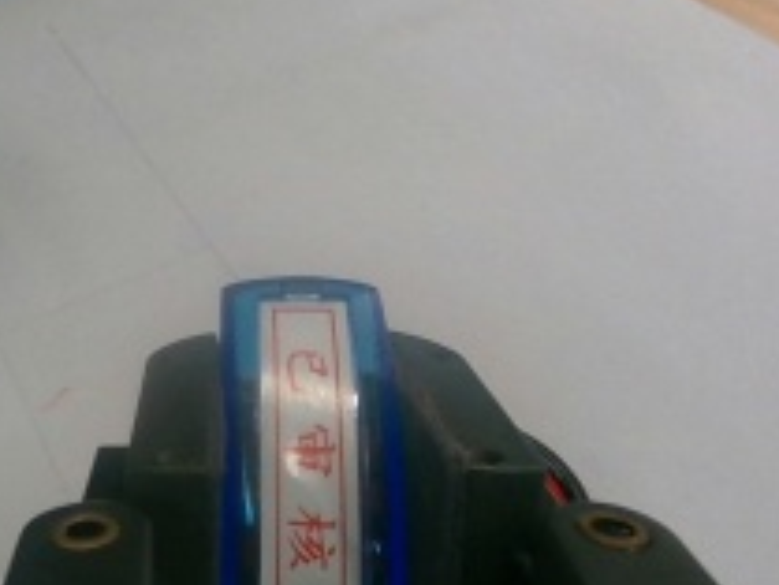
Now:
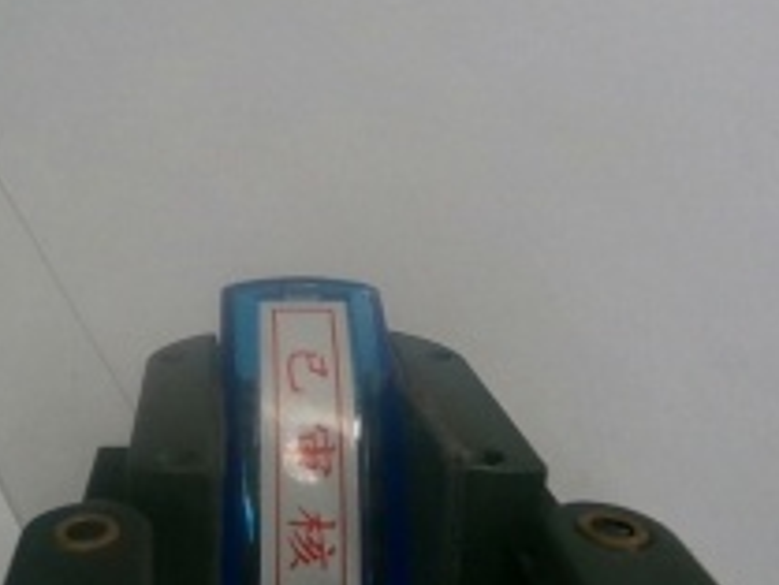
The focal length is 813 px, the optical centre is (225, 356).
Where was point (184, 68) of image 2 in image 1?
[371, 224]
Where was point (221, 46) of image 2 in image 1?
[396, 208]
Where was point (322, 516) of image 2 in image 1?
moved
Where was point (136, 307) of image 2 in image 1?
hidden
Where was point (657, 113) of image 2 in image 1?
[726, 249]
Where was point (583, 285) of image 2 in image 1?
[678, 367]
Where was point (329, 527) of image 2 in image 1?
moved
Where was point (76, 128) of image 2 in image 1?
[299, 264]
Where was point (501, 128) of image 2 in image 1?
[606, 261]
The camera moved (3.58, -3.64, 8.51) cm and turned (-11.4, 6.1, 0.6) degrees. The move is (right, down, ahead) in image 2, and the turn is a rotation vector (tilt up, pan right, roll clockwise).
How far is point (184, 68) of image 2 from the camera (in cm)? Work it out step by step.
Match in image 1: (371, 224)
Lens distortion: small
With the camera's turn undone = (371, 224) rotated by (11.4, -6.1, -0.6) degrees = (286, 52)
Parallax in x = 286 - 184 = 102 px
Pixels from centre = 286 - 225 = 61 px
Depth = (focal length * move right - pixels from centre * move ahead) / parallax = (813 * 3.58 - 61 * 8.51) / 102 = (2910.54 - 519.11) / 102 = 2391.43 / 102 = 23.4 cm
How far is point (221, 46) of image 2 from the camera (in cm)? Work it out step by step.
Match in image 1: (396, 208)
Lens distortion: small
With the camera's turn undone = (396, 208) rotated by (11.4, -6.1, -0.6) degrees = (312, 35)
Parallax in x = 312 - 221 = 91 px
Pixels from centre = 312 - 225 = 87 px
Depth = (focal length * move right - pixels from centre * move ahead) / parallax = (813 * 3.58 - 87 * 8.51) / 91 = (2910.54 - 740.37) / 91 = 2170.17 / 91 = 23.8 cm
